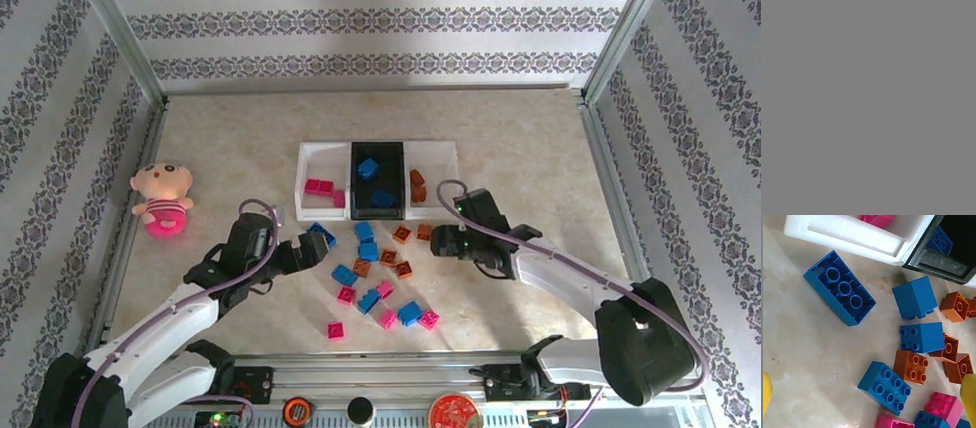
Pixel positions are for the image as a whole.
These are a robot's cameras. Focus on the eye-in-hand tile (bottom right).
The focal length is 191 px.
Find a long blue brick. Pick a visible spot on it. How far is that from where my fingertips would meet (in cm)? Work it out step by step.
Where the fingertips would meet: at (865, 382), depth ~ 9.4 cm
Long blue brick: at (839, 288), depth ~ 17.8 cm
Ahead = object depth - fingertip depth = 17.8 - 9.4 = 8.4 cm
Right of the fingertips ~ -2.4 cm
Down from the fingertips ~ -5.8 cm
Straight-line distance = sqrt(ahead**2 + right**2 + down**2) = sqrt(8.4**2 + (-2.4)**2 + (-5.8)**2) = 10.5 cm
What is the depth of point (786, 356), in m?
0.158
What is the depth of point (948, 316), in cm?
27.3
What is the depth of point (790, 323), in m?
0.163
